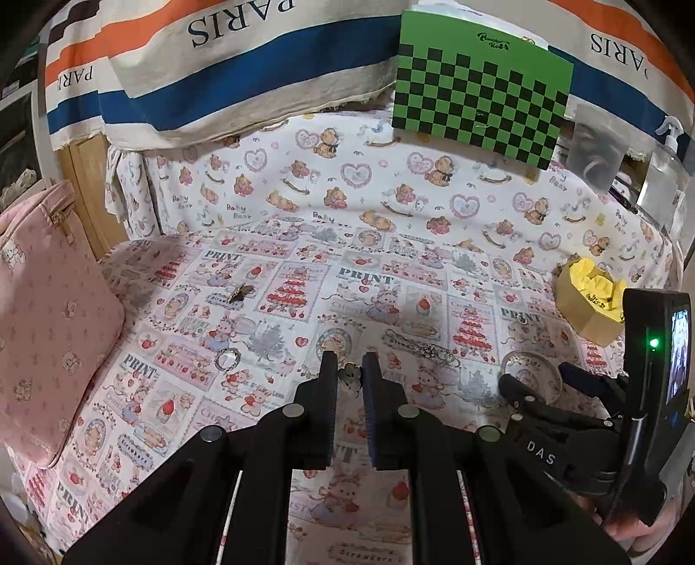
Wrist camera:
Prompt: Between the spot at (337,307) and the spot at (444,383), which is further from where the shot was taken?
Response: the spot at (337,307)

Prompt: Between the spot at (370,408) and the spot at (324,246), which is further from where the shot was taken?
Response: the spot at (324,246)

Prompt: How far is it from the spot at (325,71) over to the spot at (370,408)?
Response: approximately 0.310 m

